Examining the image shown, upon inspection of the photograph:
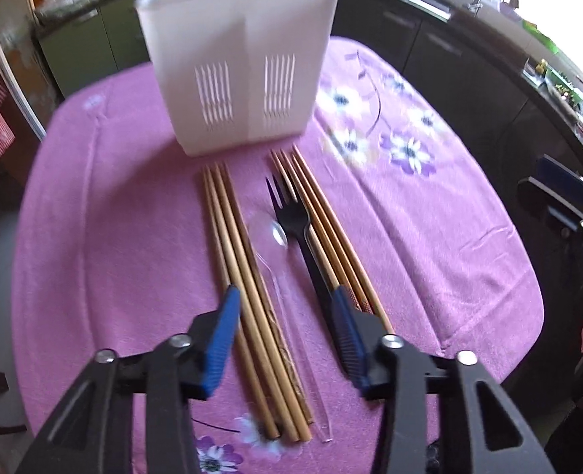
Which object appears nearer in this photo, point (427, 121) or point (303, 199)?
point (303, 199)

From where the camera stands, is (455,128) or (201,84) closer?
(201,84)

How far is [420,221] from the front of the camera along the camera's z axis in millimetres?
228

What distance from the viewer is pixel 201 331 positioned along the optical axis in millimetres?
83

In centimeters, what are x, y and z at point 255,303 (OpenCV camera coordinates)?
(-2.6, 4.8, 18.2)

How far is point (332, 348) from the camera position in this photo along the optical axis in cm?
17.6

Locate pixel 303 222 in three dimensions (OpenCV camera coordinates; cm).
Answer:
(1.0, -1.2, 21.1)

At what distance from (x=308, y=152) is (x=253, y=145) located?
57mm

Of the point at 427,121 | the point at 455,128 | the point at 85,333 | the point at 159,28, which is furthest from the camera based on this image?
the point at 455,128

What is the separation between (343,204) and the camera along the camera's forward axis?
0.228 m

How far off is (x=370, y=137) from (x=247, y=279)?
207 mm

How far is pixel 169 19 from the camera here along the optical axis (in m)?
0.107

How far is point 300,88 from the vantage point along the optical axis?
202 millimetres

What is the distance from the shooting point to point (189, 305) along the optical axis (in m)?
0.179

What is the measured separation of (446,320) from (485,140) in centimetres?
72.8

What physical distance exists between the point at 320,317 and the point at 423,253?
0.364 ft

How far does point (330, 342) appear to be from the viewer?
17.7 cm
